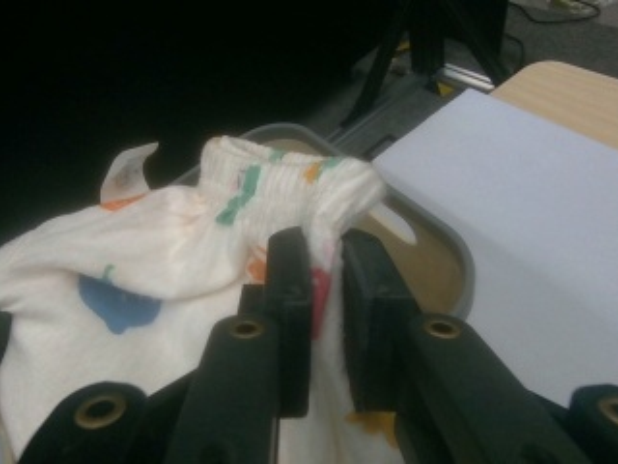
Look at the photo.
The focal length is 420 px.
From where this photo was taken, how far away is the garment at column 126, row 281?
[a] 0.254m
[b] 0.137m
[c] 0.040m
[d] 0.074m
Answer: [b]
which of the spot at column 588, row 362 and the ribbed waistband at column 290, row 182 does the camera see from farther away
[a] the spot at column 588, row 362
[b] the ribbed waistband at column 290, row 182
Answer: [a]
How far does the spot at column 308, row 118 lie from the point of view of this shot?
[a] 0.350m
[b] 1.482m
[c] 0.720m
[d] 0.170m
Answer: [b]
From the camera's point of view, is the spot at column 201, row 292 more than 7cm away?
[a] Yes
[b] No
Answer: [a]
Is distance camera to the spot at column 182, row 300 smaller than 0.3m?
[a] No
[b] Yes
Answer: [b]
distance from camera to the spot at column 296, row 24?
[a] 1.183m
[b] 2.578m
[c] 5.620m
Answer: [a]
